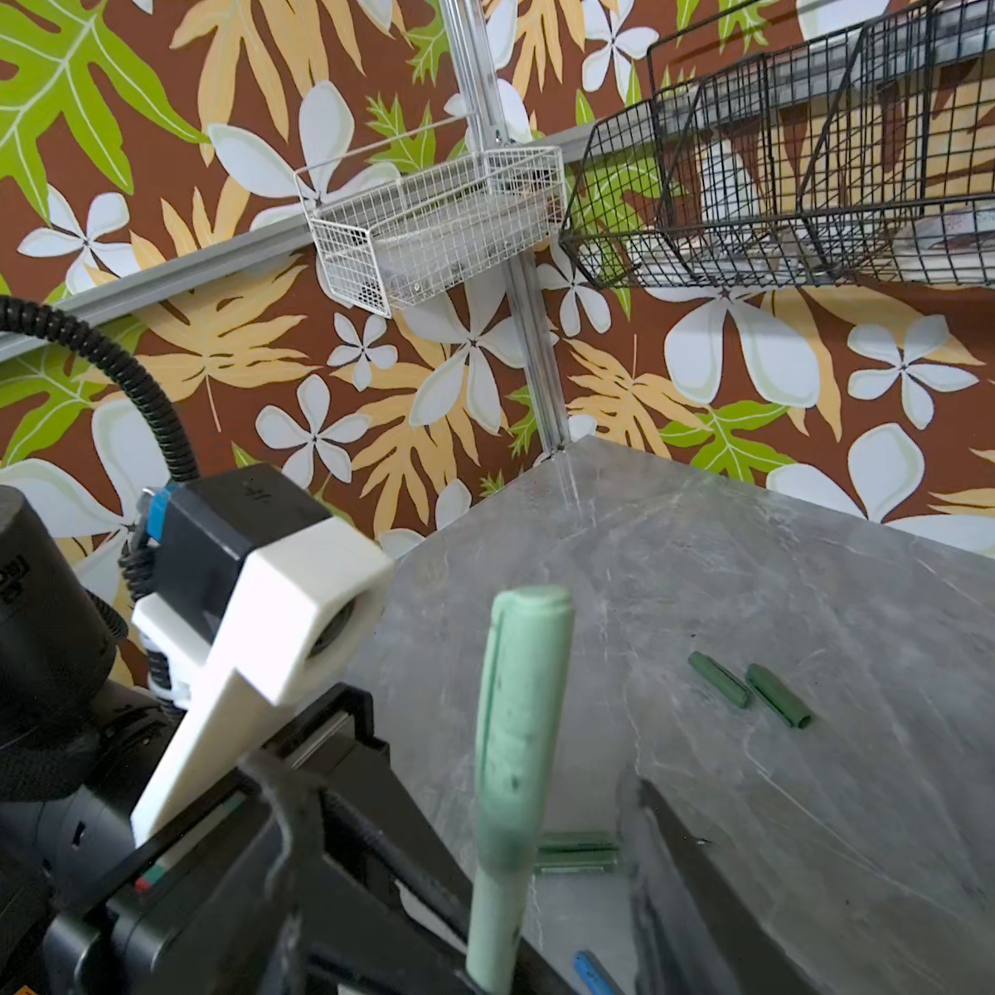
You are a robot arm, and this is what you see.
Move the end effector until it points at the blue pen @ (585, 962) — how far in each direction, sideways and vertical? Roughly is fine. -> Right by 76 mm and down by 307 mm.
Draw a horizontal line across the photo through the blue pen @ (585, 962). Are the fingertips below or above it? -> Above.
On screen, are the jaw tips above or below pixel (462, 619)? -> Below.
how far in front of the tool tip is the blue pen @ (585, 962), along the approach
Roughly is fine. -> Roughly 123 mm.
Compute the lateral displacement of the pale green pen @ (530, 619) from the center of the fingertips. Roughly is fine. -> Right by 10 mm.
